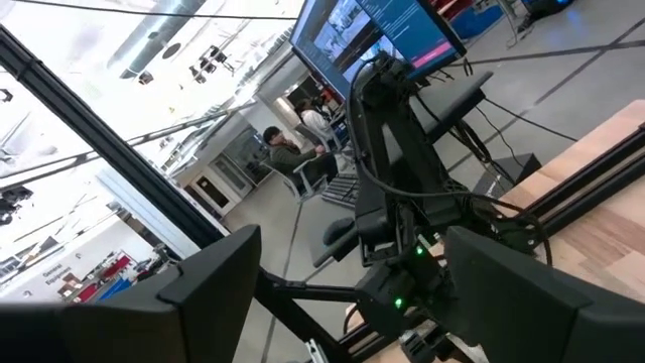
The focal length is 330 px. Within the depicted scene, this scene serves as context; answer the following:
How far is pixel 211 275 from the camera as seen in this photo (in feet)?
0.230

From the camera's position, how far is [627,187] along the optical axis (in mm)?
520

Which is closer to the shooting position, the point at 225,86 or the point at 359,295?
the point at 359,295

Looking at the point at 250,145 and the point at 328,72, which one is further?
the point at 250,145

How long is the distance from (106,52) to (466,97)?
3792 millimetres

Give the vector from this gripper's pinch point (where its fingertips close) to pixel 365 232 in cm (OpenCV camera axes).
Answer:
(4.6, 4.7, 32.7)

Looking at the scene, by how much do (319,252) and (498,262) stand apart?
969mm

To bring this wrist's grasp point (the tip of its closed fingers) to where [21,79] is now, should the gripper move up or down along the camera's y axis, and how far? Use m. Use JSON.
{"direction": "up", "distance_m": 0.175}

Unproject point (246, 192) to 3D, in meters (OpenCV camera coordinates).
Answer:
(-1.210, 0.143, 5.195)

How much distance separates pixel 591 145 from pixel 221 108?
15.888ft

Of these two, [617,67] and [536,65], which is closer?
[617,67]

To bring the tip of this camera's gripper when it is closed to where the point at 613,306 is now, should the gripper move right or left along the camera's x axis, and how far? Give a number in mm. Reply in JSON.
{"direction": "right", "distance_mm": 42}

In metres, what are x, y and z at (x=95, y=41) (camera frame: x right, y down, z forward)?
(-2.269, -1.408, 3.231)

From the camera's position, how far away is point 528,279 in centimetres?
6.9

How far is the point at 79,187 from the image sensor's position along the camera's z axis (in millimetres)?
3738

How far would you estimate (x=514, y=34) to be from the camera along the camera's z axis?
4.516 meters

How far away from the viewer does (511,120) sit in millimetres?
2835

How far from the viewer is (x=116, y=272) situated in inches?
144.66

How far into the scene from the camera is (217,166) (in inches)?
199.13

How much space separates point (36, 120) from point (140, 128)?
1.068 metres

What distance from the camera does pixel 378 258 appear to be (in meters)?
0.432

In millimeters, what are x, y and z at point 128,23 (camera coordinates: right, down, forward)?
(-1995, -1637, 3329)

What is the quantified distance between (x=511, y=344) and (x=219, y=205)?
17.346ft

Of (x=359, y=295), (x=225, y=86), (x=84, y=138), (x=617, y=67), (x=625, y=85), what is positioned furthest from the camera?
(x=225, y=86)

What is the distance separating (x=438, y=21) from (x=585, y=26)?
3582mm

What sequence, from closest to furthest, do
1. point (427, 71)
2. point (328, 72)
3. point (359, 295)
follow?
point (359, 295)
point (427, 71)
point (328, 72)

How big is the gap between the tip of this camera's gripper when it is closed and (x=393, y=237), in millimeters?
326
